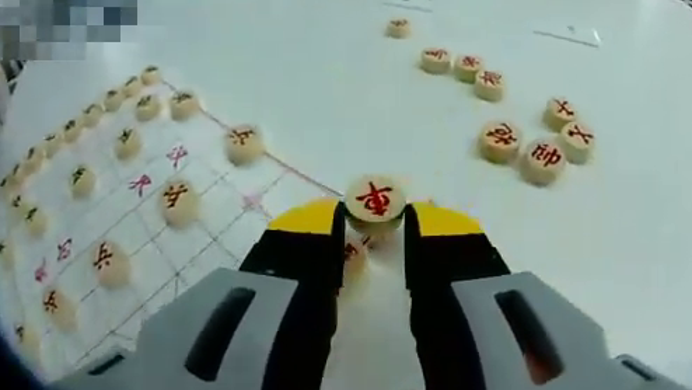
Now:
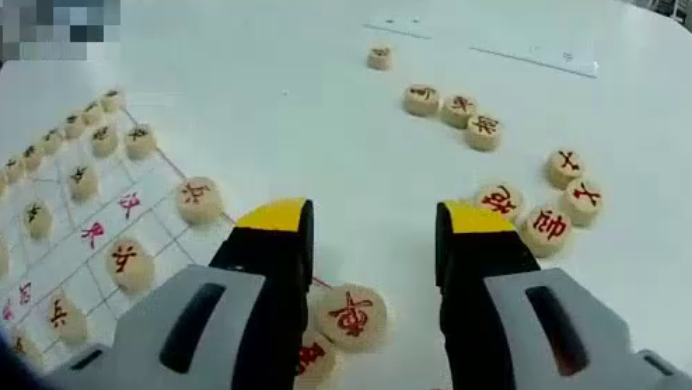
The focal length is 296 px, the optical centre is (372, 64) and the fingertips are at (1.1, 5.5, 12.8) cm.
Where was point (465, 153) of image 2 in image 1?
[473, 102]
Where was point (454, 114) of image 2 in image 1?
[463, 70]
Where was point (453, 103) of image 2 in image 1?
[462, 61]
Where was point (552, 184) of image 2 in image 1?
[549, 126]
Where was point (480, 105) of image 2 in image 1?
[485, 62]
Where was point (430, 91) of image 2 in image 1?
[442, 53]
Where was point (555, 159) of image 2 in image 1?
[552, 106]
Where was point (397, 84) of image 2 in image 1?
[413, 49]
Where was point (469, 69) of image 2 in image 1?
[480, 35]
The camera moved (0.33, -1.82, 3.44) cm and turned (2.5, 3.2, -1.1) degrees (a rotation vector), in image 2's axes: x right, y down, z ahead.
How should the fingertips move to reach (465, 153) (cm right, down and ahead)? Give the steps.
Same point in image 1: (473, 102)
Lens distortion: too large to triangulate
Estimated depth ≈ 17.3 cm
Right of the camera ≈ 5.8 cm
Down from the camera ≈ 5.6 cm
From the fingertips = (right, down, depth) - fingertips = (5.8, 5.6, 17.3) - (1.1, 5.5, 12.8) = (4.7, 0.1, 4.5) cm
If I closed now, would that point be between the fingertips? no
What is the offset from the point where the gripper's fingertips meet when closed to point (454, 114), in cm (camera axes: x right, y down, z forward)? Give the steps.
Same point in image 1: (463, 70)
Lens distortion: small
Without the rotation = (463, 70) rotated by (-2.5, -3.2, 1.1) degrees = (445, 84)
Disparity in y = 84 - 114 = -30 px
Pixels from centre = 84 - 64 = 20 px
Depth = (focal length * move down - pixels from centre * move ahead) / disparity = (296 * (-1.82) - 20 * 3.44) / (-30) = (-538.72 - 68.8) / (-30) = -607.52 / (-30) = 20.3 cm
Right of the camera ≈ 5.8 cm
Down from the camera ≈ 3.6 cm
From the fingertips = (right, down, depth) - fingertips = (5.8, 3.6, 20.3) - (1.1, 5.5, 12.8) = (4.7, -1.9, 7.5) cm
If I closed now, would that point be between the fingertips? no
